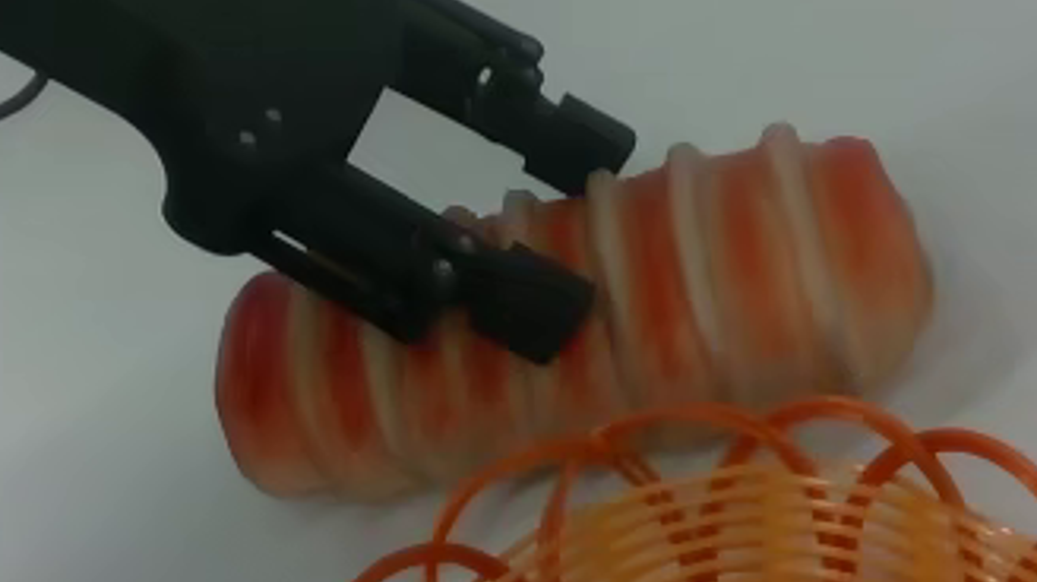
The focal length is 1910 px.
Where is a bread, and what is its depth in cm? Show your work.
Pixel: (760, 254)
Opposite edges: (215, 400), (921, 238)
Size in the image = √((921 - 215)² + (400 - 238)²) = 724 px
Actual size ≈ 14.9 cm
Distance from the camera = focal length · actual size / size in the image = 1910 · 14.9 / 724 = 39.3 cm
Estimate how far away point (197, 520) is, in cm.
42.2
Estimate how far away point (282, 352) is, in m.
0.400
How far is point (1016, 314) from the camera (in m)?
0.380
